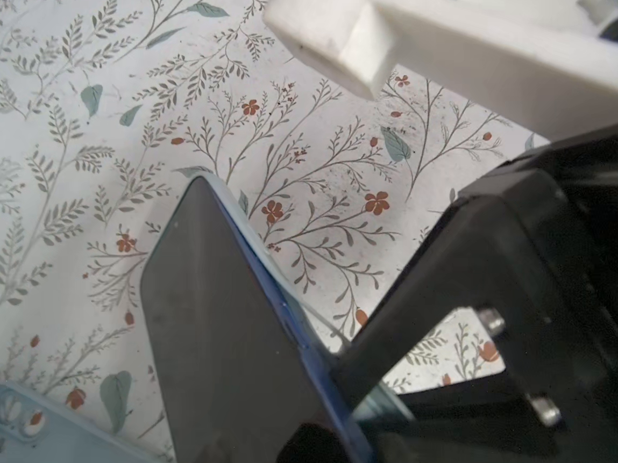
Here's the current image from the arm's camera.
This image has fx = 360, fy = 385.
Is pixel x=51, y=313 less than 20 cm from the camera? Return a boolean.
false
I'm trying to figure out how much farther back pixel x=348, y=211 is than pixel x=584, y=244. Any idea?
My estimate is 19.4 cm.
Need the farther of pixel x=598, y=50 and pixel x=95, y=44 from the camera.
pixel x=95, y=44
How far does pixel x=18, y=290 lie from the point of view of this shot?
Somewhere near 24.2 cm.
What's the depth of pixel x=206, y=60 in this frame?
31.8 cm or so.
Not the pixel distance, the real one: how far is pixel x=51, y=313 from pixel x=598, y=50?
roughly 29.1 cm
